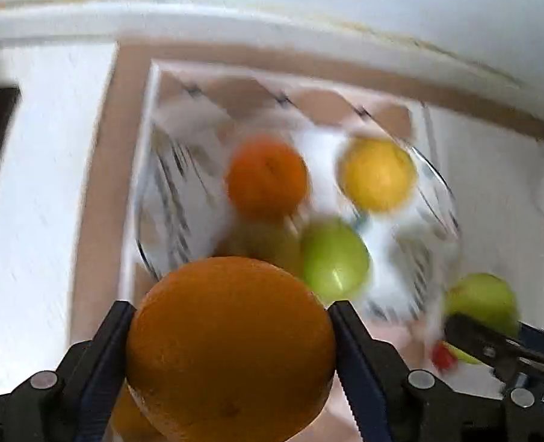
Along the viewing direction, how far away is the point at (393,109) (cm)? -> 36.7 cm.
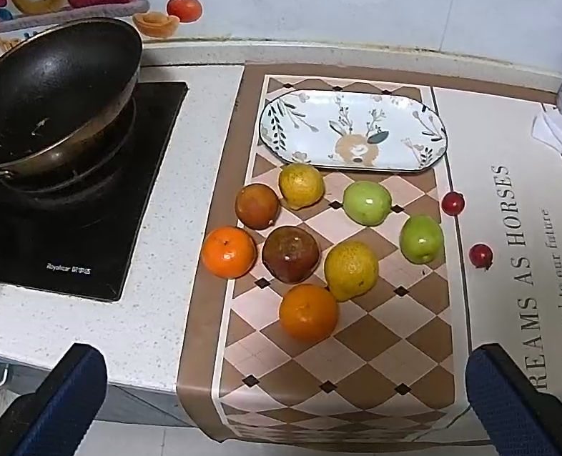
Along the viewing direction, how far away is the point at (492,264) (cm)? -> 52.9 cm.
